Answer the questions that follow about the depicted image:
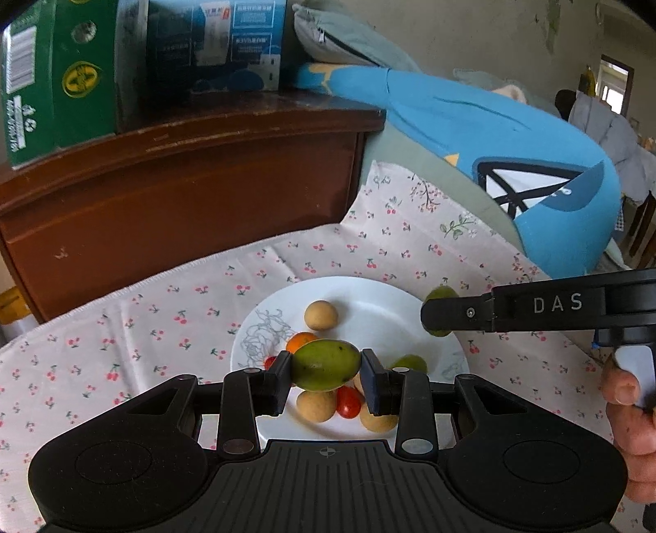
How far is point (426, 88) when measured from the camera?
0.952 ft

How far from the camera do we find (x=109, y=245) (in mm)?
252

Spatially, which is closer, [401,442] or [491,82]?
[401,442]

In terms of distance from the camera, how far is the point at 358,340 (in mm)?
278

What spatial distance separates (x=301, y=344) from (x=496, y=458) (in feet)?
0.635

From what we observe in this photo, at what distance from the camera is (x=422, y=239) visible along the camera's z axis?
0.356 metres

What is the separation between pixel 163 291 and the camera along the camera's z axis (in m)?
0.292

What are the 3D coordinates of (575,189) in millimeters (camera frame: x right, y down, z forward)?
(223, -85, 200)

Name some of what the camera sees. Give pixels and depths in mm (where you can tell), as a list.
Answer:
- large blue plush toy (512, 163): 244 mm
- green carton (53, 82)
- cherry-print cloth (369, 254): 386 mm
- wall (492, 37)
- grey pillow (336, 37): 338 mm
- worn brown wooden cabinet (184, 197): 279 mm

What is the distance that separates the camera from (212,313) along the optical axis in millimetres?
283

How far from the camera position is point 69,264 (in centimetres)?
22.9

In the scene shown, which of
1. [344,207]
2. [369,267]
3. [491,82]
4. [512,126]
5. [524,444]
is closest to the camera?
[524,444]

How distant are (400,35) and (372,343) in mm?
893

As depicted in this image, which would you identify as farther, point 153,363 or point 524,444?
point 153,363

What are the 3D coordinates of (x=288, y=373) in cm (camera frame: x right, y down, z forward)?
(-1.8, 4.0, 12.9)

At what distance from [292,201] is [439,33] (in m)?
0.898

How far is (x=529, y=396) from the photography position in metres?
0.236

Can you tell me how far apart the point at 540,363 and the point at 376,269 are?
22.6 cm
